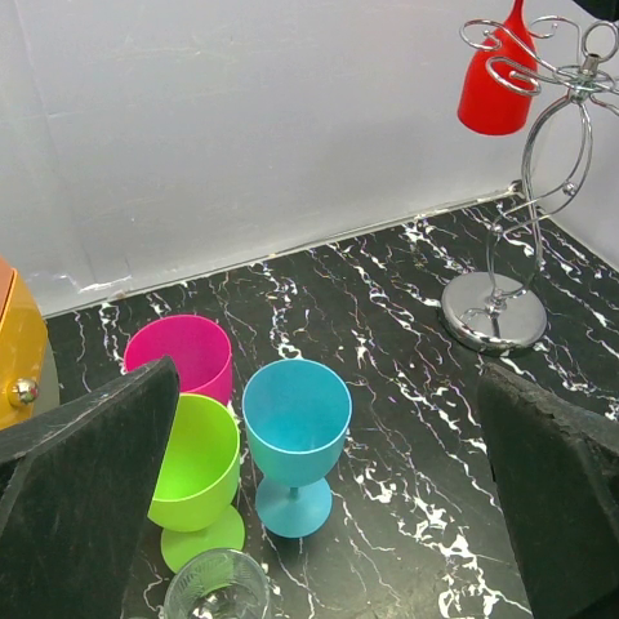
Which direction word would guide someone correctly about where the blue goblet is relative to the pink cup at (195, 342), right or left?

right

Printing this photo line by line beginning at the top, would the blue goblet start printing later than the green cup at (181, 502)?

no

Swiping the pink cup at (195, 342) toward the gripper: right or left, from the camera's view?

right

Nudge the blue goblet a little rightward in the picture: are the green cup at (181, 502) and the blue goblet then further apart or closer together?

further apart

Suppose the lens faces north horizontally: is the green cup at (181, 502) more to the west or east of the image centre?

west

